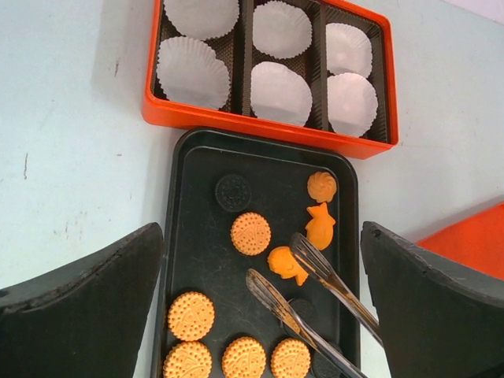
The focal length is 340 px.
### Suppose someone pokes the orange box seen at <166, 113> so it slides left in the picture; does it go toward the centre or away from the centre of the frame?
away from the centre

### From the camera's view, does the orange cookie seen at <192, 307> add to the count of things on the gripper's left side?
yes

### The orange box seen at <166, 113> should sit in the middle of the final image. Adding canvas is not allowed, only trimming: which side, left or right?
right

